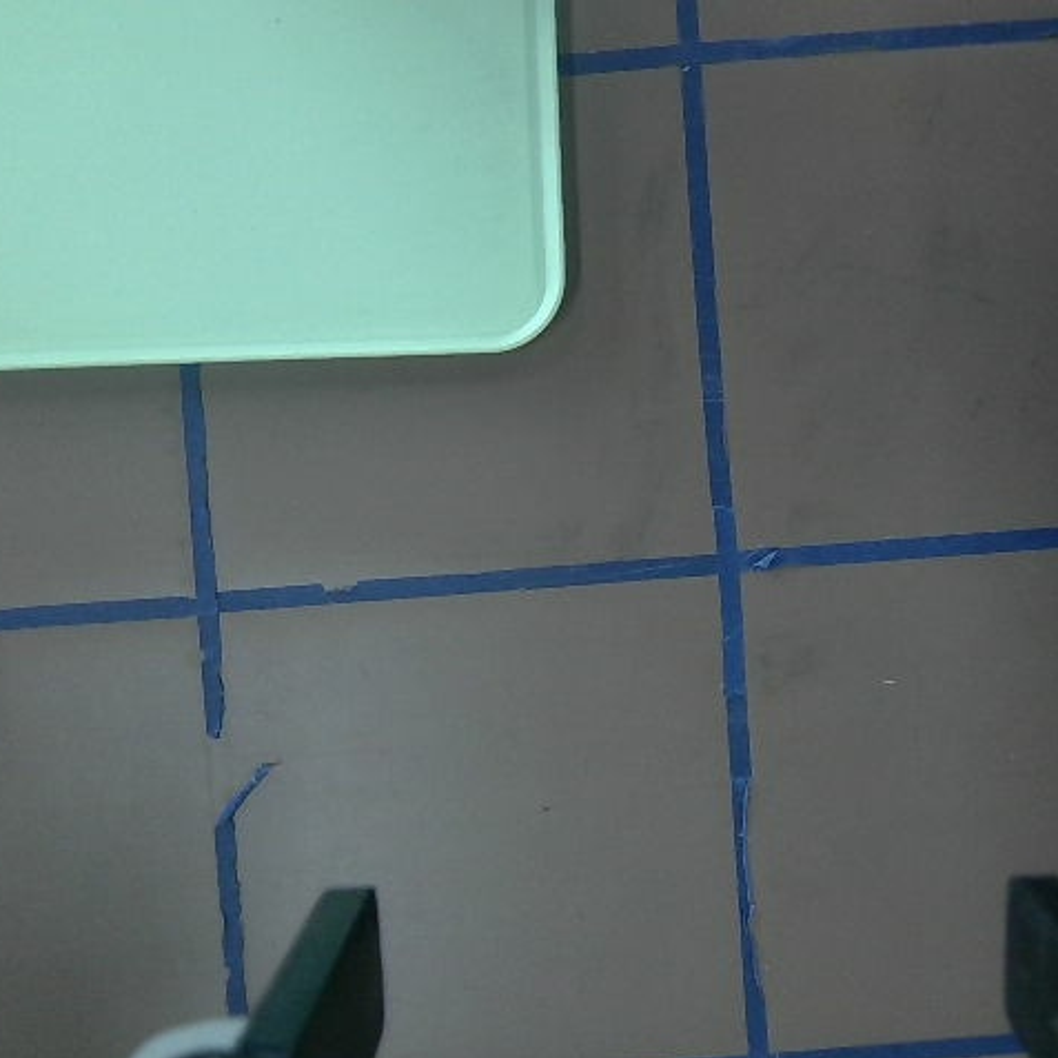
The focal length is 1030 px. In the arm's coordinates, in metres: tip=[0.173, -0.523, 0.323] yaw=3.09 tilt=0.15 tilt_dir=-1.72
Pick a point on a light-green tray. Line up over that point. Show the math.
Light-green tray: at (140, 178)
Going straight down, the gripper lands at: (633, 692)
Error right in the picture ≈ -0.223 m
Error up in the picture ≈ 0.244 m
Picture right, in the arm's axes = (cos(yaw), sin(yaw)) = (cos(3.09), sin(3.09)) = (-0.999, 0.052)
Picture up, in the arm's axes = (-sin(yaw), cos(yaw)) = (-0.052, -0.999)
Move = error right × picture right + error up × picture up = -0.223 × (-0.999, 0.052) + 0.244 × (-0.052, -0.999) = (0.210, -0.255) m
New position = tip + move = (0.173, -0.523) + (0.210, -0.255) = (0.383, -0.778) m
Distance to move = √(0.210² + (-0.255)²) = 0.330 m
Lined up before moving (within 0.02 m)? 0.330 ≥ 0.02, so no
